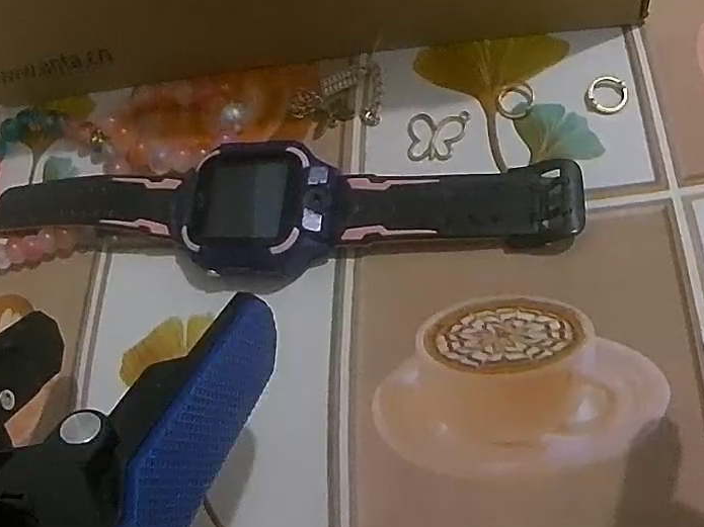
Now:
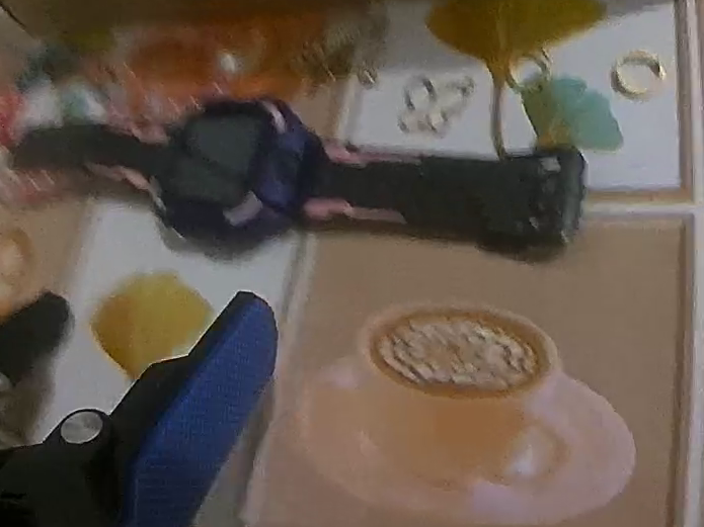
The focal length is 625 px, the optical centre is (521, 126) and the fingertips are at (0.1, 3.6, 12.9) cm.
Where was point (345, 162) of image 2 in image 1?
[371, 191]
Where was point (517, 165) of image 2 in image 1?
[523, 178]
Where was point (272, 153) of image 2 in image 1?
[304, 189]
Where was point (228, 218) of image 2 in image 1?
[272, 252]
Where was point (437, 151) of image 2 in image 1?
[448, 173]
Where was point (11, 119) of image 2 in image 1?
out of view
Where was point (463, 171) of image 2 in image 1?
[480, 188]
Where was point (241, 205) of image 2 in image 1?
[285, 239]
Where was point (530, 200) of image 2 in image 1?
[541, 205]
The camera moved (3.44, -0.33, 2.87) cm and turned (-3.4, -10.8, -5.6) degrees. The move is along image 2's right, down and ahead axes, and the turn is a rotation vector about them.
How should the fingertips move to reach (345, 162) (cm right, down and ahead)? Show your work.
Match in image 1: (371, 191)
Lens distortion: small
With the camera's turn undone = (371, 191) rotated by (3.4, 10.8, 5.6) degrees = (488, 144)
Shift in x = 488 − 345 = 143 px
Pixels from centre = 488 − 521 = -33 px
Depth = (focal length × move right − pixels from centre × move ahead) / shift = (625 × 3.44 − (-33) × 2.87) / 143 = (2150 − (-94.71)) / 143 = 2244.71 / 143 = 15.7 cm
Right of the camera ≈ -4.6 cm
Down from the camera ≈ 1.0 cm
Offset = (right, down, depth) − fingertips = (-4.6, 1.0, 15.7) − (0.1, 3.6, 12.9) = (-4.7, -2.6, 2.8) cm
Would closing now pinch that exact spot? no
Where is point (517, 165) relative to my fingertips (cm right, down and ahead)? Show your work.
Match in image 1: (523, 178)
Lens distortion: small
With the camera's turn undone = (523, 178) rotated by (3.4, 10.8, 5.6) degrees = (639, 147)
Shift in x = 639 − 517 = 122 px
Pixels from centre = 639 − 521 = 118 px
Depth = (focal length × move right − pixels from centre × move ahead) / shift = (625 × 3.44 − 118 × 2.87) / 122 = (2150 − 338.66) / 122 = 1811.34 / 122 = 14.8 cm
Right of the camera = (x − centre x) × depth / focal length = (517 − 521) × 14.8 / 625 = -0.1 cm
Down from the camera = (y − centre y) × depth / focal length = (165 − 126) × 14.8 / 625 = 0.9 cm
Offset = (right, down, depth) − fingertips = (-0.1, 0.9, 14.8) − (0.1, 3.6, 12.9) = (-0.2, -2.7, 1.9) cm
Would closing now pinch that exact spot? no
